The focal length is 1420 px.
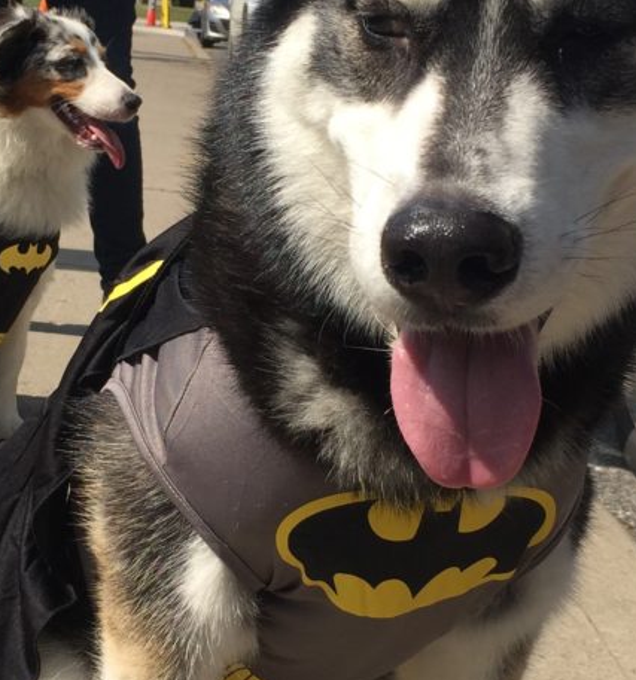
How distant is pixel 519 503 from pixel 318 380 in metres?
0.32

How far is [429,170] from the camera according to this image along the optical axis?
1.66 metres

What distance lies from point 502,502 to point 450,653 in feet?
0.92

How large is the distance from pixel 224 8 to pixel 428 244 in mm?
24948

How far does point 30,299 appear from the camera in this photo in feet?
15.7

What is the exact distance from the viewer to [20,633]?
2071 mm

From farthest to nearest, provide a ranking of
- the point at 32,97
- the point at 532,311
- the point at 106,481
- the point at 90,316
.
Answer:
the point at 90,316
the point at 32,97
the point at 106,481
the point at 532,311

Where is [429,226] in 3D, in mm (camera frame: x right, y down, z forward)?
(125, -127, 1618)

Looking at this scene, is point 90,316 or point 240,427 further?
point 90,316

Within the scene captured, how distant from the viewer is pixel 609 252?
74.6 inches

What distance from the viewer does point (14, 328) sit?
475 centimetres

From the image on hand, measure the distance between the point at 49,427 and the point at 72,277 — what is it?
15.7 feet

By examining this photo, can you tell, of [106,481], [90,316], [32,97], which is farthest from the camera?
[90,316]

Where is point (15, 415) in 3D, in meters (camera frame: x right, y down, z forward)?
(-1.05, 0.26, 4.88)

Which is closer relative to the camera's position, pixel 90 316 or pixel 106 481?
pixel 106 481

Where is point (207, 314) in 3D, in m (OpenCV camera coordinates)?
(-0.16, -0.04, 2.00)

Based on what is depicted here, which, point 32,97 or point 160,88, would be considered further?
point 160,88

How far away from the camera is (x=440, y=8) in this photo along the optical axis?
5.91ft

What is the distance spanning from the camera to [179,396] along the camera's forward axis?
194 centimetres

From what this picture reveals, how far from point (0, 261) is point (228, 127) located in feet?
8.95

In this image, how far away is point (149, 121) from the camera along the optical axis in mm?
12693

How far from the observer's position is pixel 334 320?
6.27 feet

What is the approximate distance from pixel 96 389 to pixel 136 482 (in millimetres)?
269
